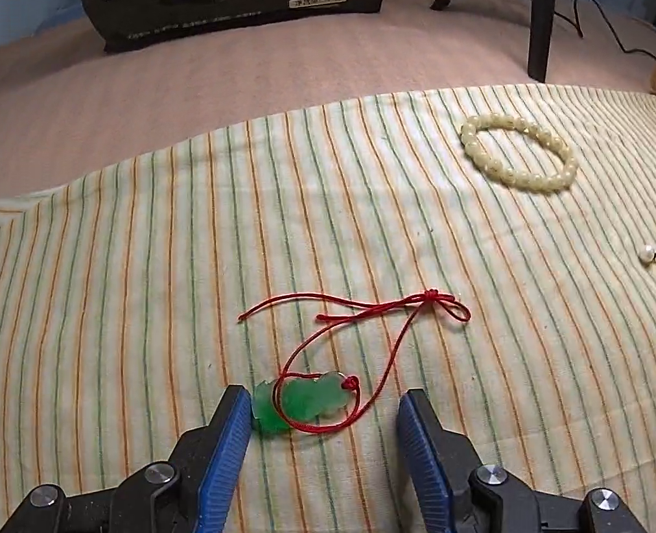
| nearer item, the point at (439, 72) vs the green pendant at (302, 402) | the green pendant at (302, 402) |
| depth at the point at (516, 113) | 197mm |
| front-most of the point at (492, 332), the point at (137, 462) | the point at (137, 462) |
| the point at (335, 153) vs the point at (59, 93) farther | the point at (59, 93) |
